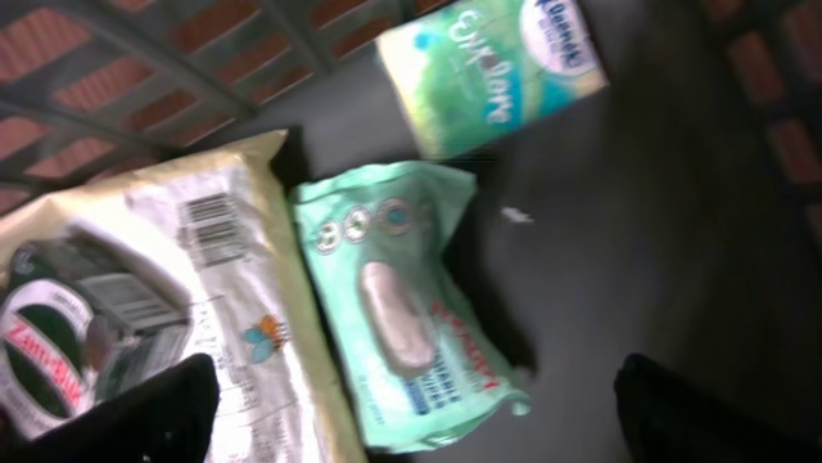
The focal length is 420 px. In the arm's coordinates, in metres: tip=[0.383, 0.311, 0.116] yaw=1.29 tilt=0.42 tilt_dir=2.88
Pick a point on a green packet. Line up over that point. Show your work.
Green packet: pixel (429, 377)
Where the gripper would land: (412, 318)
Offset right in the image ≈ 0.006 m
Offset up in the image ≈ -0.022 m
Image right, in the arm's axes = (cos(yaw), sin(yaw)) = (cos(1.29), sin(1.29)) = (0.277, 0.961)
Image up, in the arm's axes = (-sin(yaw), cos(yaw)) = (-0.961, 0.277)
Move = offset right · image right + offset up · image up = 0.006 · (0.277, 0.961) + (-0.022) · (-0.961, 0.277) = (0.023, 0.000) m
New position = tip + move = (0.383, 0.311) + (0.023, 0.000) = (0.406, 0.311) m
Length of the move = √(0.023² + 0.000²) = 0.023 m
Lined up before the move (within 0.02 m)? 0.023 ≥ 0.02, so no
